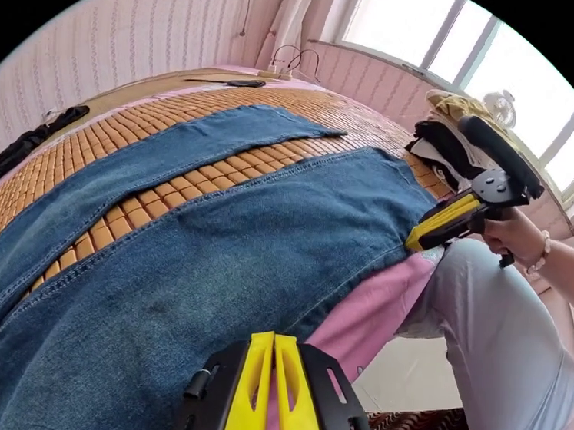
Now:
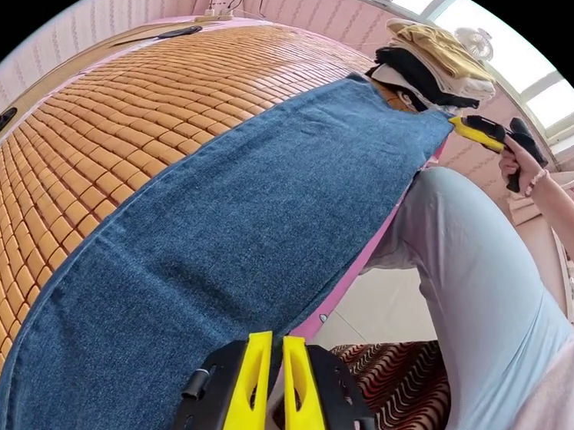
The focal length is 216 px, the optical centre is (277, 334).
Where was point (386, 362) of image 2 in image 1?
[405, 429]
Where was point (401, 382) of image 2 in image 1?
out of view
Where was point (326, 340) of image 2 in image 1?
hidden
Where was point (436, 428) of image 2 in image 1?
out of view
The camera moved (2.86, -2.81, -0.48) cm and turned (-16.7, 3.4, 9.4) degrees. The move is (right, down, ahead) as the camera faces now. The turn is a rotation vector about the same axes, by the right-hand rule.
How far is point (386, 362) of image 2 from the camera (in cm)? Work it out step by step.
Match in image 1: (405, 429)
Lens distortion: too large to triangulate
Estimated depth ≈ 47.1 cm
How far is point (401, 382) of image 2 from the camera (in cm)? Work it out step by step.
Match in image 1: out of view, so can't triangulate
Estimated depth ≈ 37.7 cm
